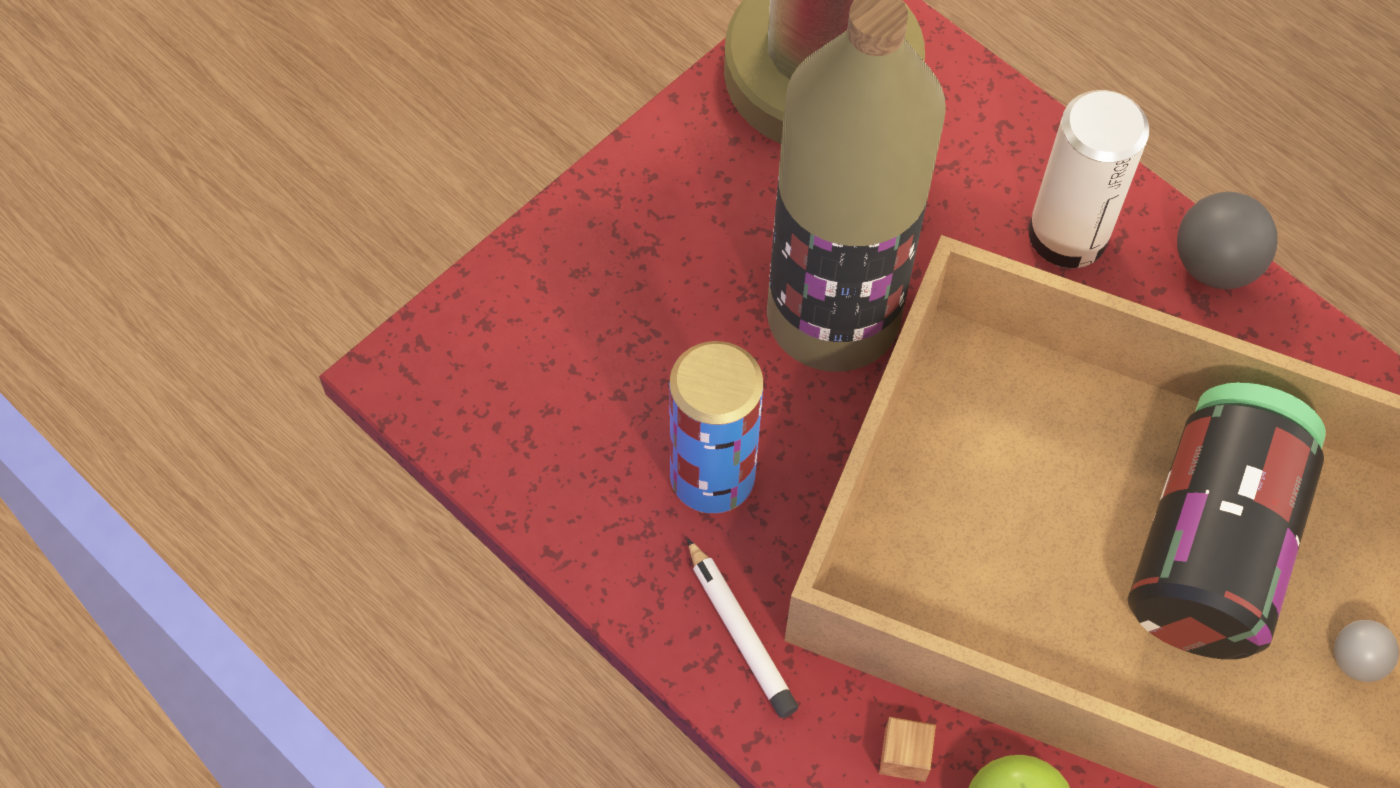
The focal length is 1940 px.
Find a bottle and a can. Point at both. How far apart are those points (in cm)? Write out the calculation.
Bottle: pixel (852, 190), depth ~ 105.9 cm
Can: pixel (714, 426), depth ~ 108.7 cm
Offset across the image ~ 15.0 cm
Depth offset = 108.7 - 105.9 = 2.8 cm
Straight-line distance = sqrt(offset across the image**2 + depth offset**2) = sqrt(15.0**2 + 2.8**2) = 15.3 cm
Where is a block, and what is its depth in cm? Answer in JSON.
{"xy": [907, 749], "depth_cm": 110.7}
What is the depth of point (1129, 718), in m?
1.07
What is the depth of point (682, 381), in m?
1.09
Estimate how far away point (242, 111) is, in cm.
241.7
